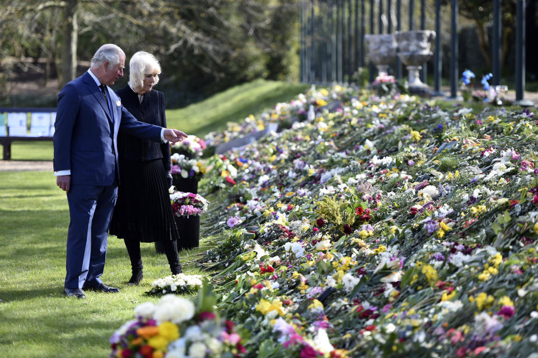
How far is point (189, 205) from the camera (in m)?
12.54
